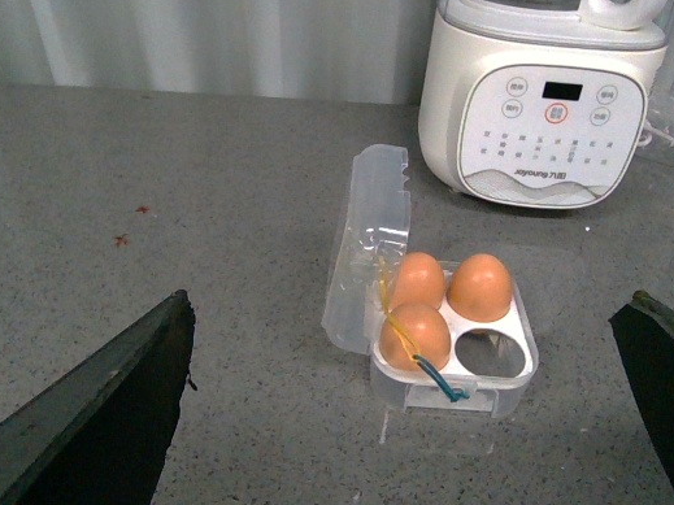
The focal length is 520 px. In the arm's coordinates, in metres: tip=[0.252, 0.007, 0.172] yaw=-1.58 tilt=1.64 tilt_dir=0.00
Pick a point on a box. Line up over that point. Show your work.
Box: at (514, 373)
Where the gripper would land: below the picture
Offset right in the picture ≈ 0.087 m
Offset up in the picture ≈ 0.144 m
Picture right, in the arm's axes = (cos(yaw), sin(yaw)) = (cos(-1.58), sin(-1.58)) = (-0.009, -1.000)
Picture up, in the arm's axes = (-sin(yaw), cos(yaw)) = (1.000, -0.009)
Move = offset right × picture right + offset up × picture up = 0.087 × (-0.009, -1.000) + 0.144 × (1.000, -0.009) = (0.143, -0.088) m
Target = tip + move = (0.252, 0.007) + (0.143, -0.088) = (0.395, -0.081) m
Length of the move = √(0.143² + (-0.088)²) = 0.168 m
Lined up before the move (within 0.02 m)? 0.168 ≥ 0.02, so no
